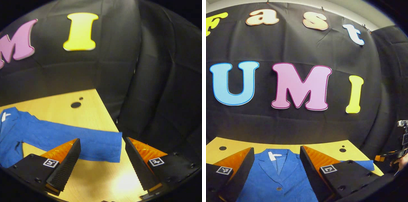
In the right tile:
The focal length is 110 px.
What's the range from the camera to the surface at column 222, row 60? -> Around 17.4 in.
Which lies at a shorter distance from the camera: the jacket at column 276, row 182 or the surface at column 247, row 109? -> The jacket at column 276, row 182, by the look of it.
How far off is the surface at column 227, row 163 from whoever took this picture? -> Around 2.6 in.
Please tell me the depth of the surface at column 332, row 60 as seen from the camera. -> 25.2 in from the camera.
Need depth of the surface at column 357, row 128 from the camera. -> It's about 32.3 in away.
is the surface at column 341, row 118 nearer to camera compared to the surface at column 256, row 108 -> No.
distance the jacket at column 276, row 182 and the surface at column 256, row 108 -> About 19.7 in, straight-line.
